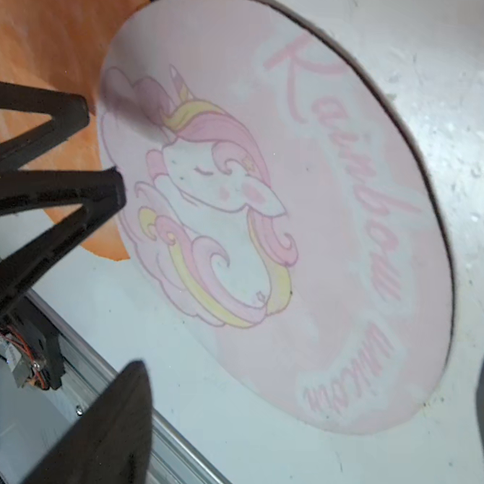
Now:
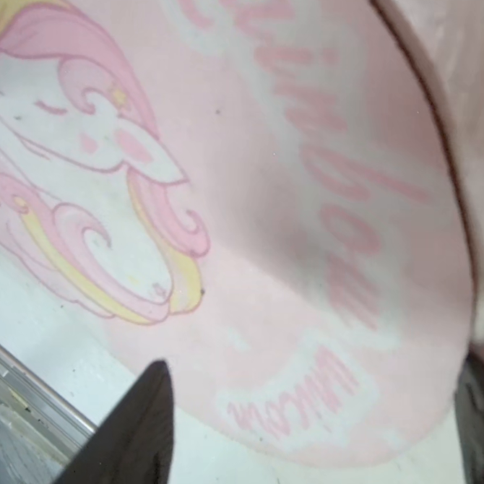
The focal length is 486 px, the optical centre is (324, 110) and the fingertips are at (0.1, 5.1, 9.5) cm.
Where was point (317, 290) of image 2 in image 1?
[365, 278]
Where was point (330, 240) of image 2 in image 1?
[371, 243]
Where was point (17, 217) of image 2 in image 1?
[166, 248]
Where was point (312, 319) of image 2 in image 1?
[363, 301]
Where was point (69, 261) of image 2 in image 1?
[197, 281]
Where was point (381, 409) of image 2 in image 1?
[408, 367]
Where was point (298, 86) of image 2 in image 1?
[351, 153]
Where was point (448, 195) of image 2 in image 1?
[430, 209]
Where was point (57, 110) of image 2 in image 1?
[207, 172]
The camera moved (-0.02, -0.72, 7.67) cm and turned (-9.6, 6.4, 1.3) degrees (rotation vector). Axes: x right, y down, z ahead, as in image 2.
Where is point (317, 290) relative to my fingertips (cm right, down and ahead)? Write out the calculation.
Same point in image 1: (365, 278)
Lens distortion: small, but non-square pixels can throw off triangulation
Depth ≈ 11.0 cm
Right of the camera ≈ -0.1 cm
Down from the camera ≈ 3.8 cm
Offset = (right, down, depth) − fingertips = (-0.1, 3.8, 11.0) − (0.1, 5.1, 9.5) = (-0.2, -1.3, 1.5) cm
Would closing now pinch that exact spot? no
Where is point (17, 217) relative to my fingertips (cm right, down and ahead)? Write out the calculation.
Same point in image 1: (166, 248)
Lens distortion: small
Without the rotation = (166, 248) rotated by (9.6, -6.4, -1.3) degrees = (112, 171)
Parallax in x = 112 − 17 = 95 px
Pixels from centre = 112 − 324 = -212 px
Depth = (focal length × move right − pixels from centre × move ahead) ÷ parallax = (486 × (-0.02) − (-212) × 7.67) ÷ 95 = (-9.72 − (-1626.04)) ÷ 95 = 1616.32 ÷ 95 = 17.0 cm
Right of the camera ≈ -10.7 cm
Down from the camera ≈ 3.5 cm
Offset = (right, down, depth) − fingertips = (-10.7, 3.5, 17.0) − (0.1, 5.1, 9.5) = (-10.8, -1.6, 7.5) cm
Would closing now pinch that exact spot? no
